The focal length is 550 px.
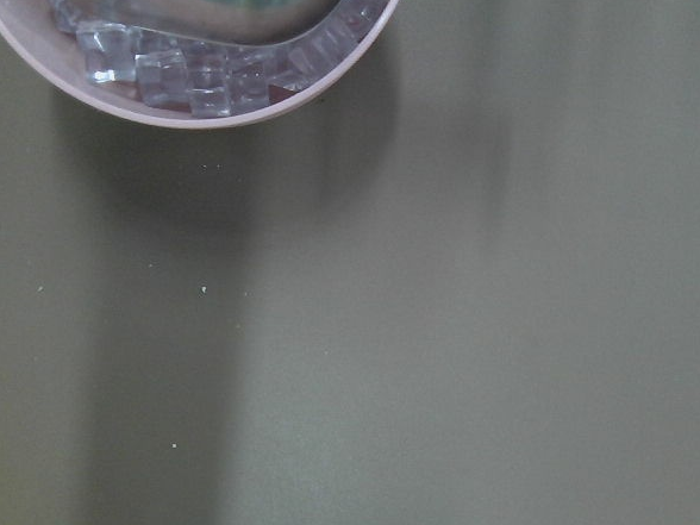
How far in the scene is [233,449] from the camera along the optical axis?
0.34 m

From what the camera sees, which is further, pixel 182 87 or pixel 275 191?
pixel 275 191

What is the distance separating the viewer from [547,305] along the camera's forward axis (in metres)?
0.33

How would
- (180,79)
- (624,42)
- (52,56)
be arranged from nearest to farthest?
1. (52,56)
2. (180,79)
3. (624,42)

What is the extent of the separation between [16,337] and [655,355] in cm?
38.9

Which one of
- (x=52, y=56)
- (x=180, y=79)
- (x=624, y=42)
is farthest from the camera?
(x=624, y=42)

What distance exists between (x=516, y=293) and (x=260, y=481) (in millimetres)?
195

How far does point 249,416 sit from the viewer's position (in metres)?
0.34

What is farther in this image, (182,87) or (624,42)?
(624,42)

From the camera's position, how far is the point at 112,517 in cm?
34.1

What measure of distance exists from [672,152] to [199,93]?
0.27 m

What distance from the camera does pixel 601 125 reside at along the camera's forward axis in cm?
32.7

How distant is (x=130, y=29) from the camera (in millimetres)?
263

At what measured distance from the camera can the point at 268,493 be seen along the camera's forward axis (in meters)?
0.34

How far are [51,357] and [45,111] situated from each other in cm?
14.8

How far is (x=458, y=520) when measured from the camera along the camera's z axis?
33.9 cm

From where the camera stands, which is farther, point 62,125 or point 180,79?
point 62,125

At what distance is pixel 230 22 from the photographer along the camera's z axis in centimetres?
24.0

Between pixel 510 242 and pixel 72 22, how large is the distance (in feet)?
0.85

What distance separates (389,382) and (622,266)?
0.517 feet

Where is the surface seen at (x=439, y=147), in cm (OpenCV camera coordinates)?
(5.4, -6.9, 32.8)

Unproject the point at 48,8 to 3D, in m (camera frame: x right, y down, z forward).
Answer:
(-0.146, -0.123, 0.270)

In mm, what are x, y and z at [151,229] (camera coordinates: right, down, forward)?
(-119, -20, 333)
